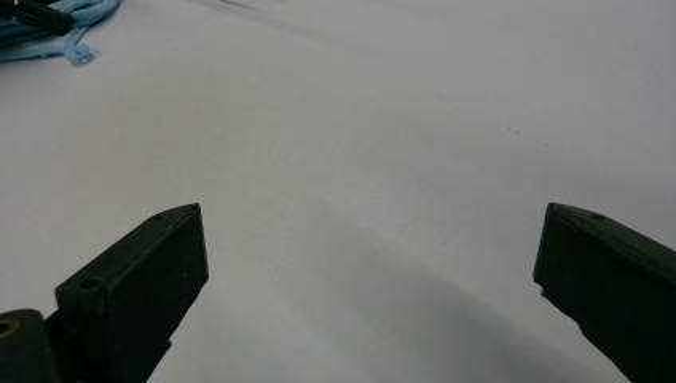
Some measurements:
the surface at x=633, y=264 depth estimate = 7 cm
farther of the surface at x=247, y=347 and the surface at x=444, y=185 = the surface at x=444, y=185
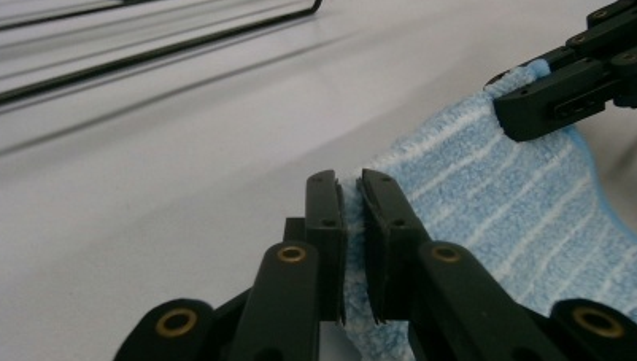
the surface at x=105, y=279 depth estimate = 12 cm
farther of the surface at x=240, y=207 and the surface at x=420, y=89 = the surface at x=420, y=89
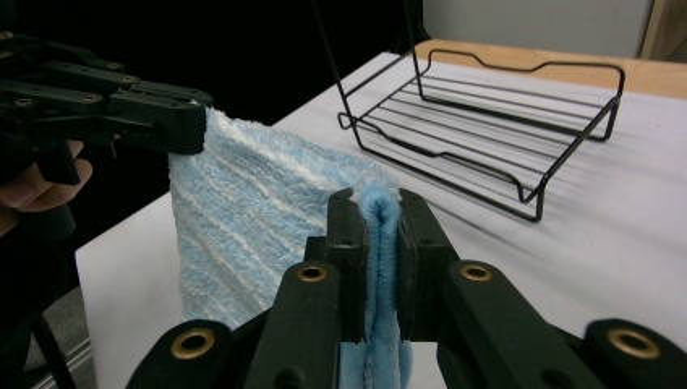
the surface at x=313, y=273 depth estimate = 7 cm
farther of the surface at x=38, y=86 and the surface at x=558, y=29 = the surface at x=558, y=29
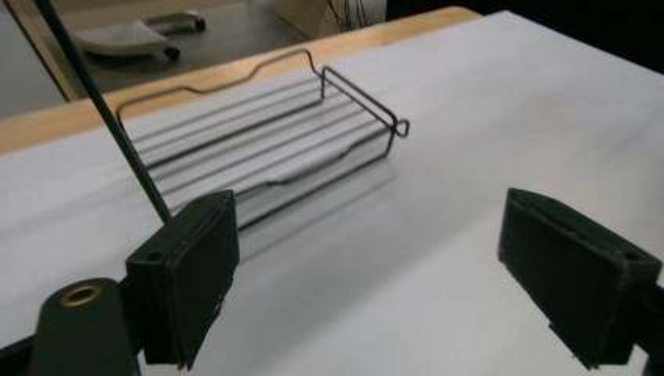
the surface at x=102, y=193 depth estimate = 28 cm
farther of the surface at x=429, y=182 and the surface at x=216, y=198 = the surface at x=429, y=182
